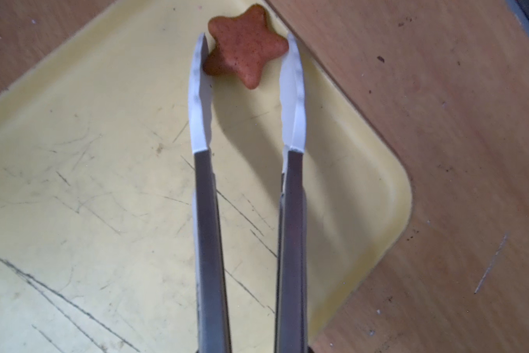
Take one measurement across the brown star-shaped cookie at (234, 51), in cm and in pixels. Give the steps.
Real size ~ 5.0 cm
Opposite edges: (214, 76), (267, 12)
Apparent size = sqrt((267 - 214)**2 + (76 - 12)**2) = 83 px
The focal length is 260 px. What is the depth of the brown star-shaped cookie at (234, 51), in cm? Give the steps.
Distance from the camera = focal length * real size / apparent size = 260 * 5.0 / 83 = 15.7 cm
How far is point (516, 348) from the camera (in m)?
0.196
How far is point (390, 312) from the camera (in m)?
0.183
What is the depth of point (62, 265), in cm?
15.4
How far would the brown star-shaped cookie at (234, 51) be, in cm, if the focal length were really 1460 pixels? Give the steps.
Distance from the camera = focal length * real size / apparent size = 1460 * 5.0 / 83 = 88.0 cm
